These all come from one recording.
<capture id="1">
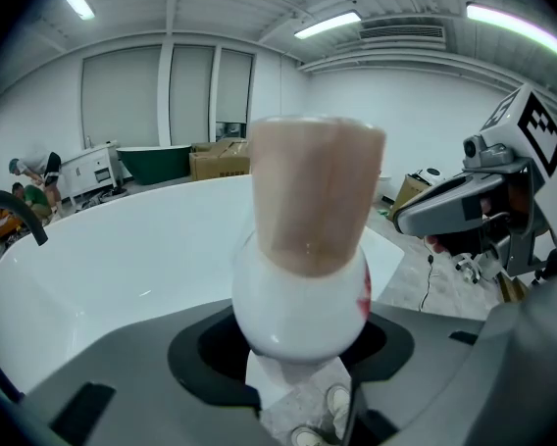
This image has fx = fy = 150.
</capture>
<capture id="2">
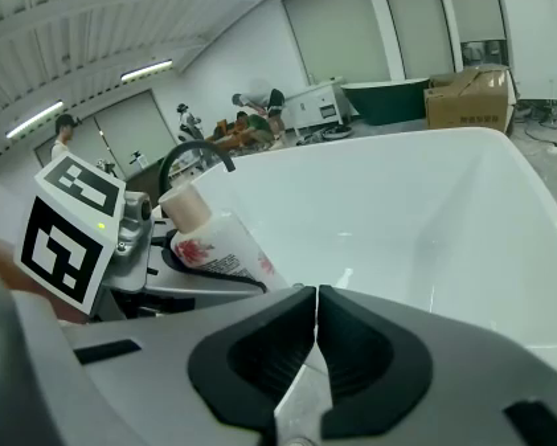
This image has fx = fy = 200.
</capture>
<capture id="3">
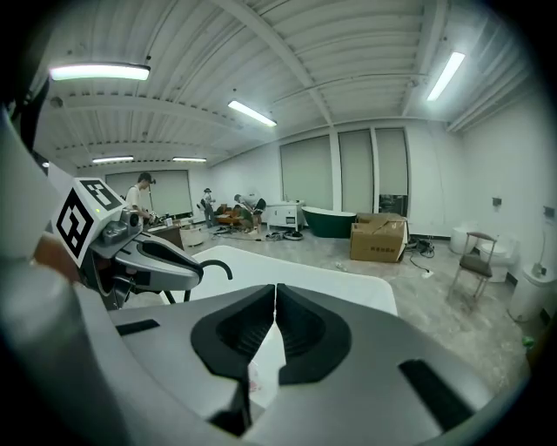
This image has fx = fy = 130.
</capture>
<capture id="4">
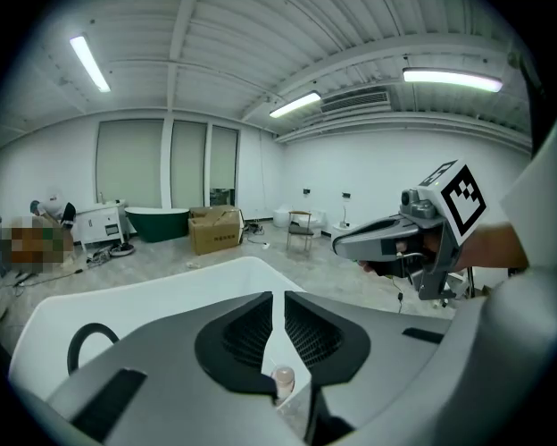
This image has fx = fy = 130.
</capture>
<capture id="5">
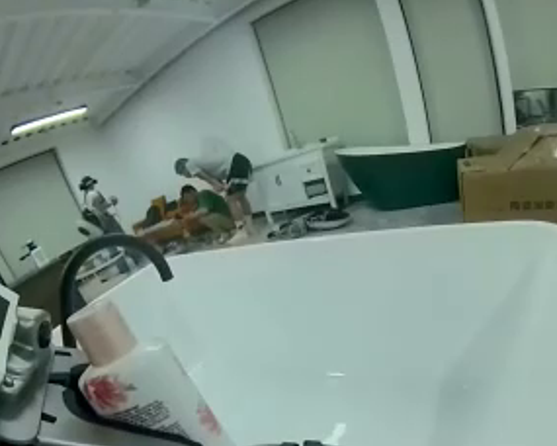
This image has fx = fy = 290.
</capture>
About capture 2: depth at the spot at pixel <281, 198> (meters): 1.14
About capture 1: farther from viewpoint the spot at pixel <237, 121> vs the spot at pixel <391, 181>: spot at pixel <237, 121>
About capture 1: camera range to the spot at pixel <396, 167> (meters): 2.13
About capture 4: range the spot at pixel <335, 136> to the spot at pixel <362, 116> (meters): 0.95
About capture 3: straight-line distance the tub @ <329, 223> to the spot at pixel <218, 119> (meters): 3.44
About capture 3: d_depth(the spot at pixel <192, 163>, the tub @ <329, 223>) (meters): 2.51
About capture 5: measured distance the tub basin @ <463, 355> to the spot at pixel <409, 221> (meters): 2.00
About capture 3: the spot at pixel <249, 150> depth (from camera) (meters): 4.40
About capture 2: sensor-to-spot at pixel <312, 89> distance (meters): 2.81
